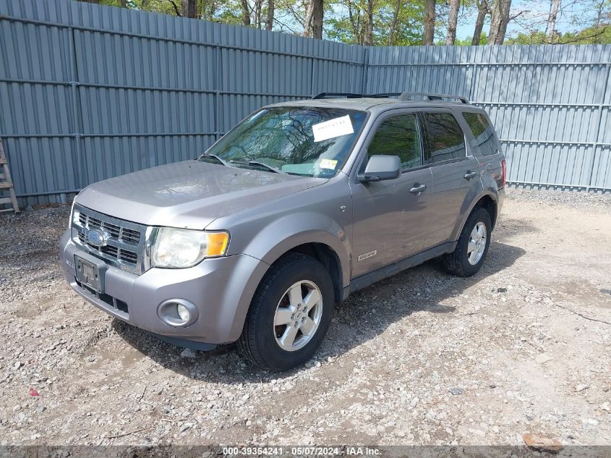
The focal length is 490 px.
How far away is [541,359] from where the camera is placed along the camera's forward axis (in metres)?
3.72

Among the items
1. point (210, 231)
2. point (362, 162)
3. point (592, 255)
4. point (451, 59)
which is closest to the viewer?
point (210, 231)

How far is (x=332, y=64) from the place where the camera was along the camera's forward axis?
40.8ft

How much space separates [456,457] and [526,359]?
4.52ft

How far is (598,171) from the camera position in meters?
11.0

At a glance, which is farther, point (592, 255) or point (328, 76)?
point (328, 76)

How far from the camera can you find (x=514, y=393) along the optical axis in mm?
3252

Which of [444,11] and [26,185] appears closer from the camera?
[26,185]

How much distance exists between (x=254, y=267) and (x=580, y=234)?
22.7ft

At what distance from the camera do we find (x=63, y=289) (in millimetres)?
4711

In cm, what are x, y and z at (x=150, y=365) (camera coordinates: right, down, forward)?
(-110, 97, 346)

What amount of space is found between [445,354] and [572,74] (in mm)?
9761

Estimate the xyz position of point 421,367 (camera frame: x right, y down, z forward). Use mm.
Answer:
(849, 1018, 3561)

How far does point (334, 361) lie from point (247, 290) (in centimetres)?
105

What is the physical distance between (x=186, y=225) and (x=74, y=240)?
1181 millimetres

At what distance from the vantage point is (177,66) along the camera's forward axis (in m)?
9.30

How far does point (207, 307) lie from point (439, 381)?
1.72m

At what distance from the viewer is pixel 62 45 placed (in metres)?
7.78

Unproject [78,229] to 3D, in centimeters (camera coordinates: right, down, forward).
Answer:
(-162, 0, 346)

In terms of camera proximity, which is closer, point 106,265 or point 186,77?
point 106,265

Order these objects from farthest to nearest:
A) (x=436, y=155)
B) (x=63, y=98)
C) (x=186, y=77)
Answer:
(x=186, y=77), (x=63, y=98), (x=436, y=155)

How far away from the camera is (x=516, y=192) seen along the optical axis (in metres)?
11.5

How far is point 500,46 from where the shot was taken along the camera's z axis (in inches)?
456
